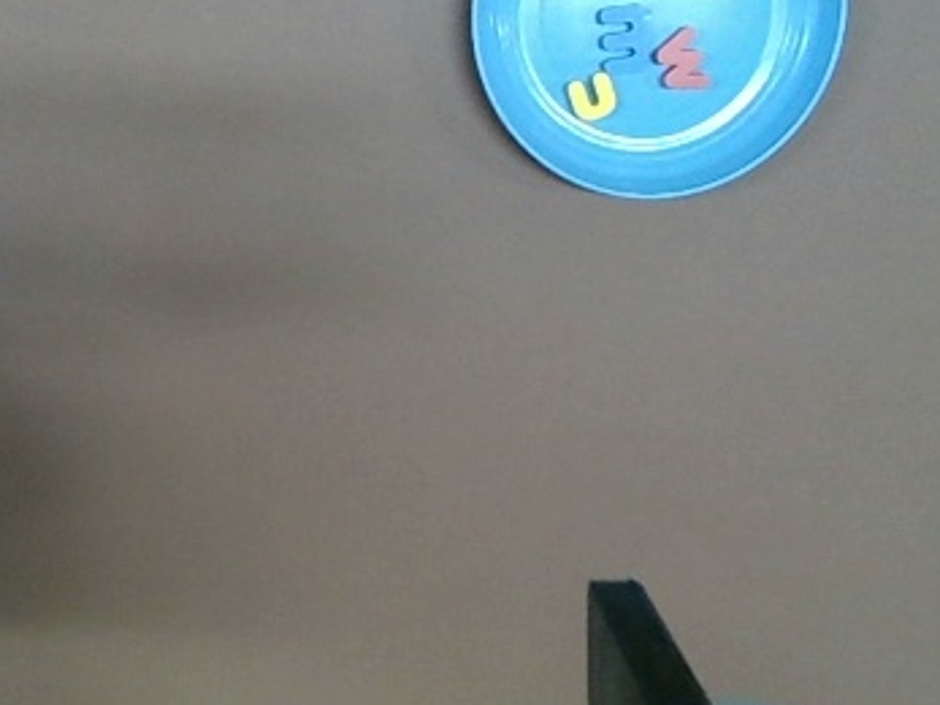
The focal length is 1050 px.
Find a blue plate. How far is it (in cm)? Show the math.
Position in the image: (659, 9)
Edge pixels: (475, 9), (846, 9)
Size in the image = 846 − 475 = 371 px
Actual size ≈ 19.4 cm
Distance from the camera = focal length × actual size ÷ size in the image = 1050 × 19.4 ÷ 371 = 54.9 cm
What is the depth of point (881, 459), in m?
0.62
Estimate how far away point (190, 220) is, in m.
0.61
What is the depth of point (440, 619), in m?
0.65
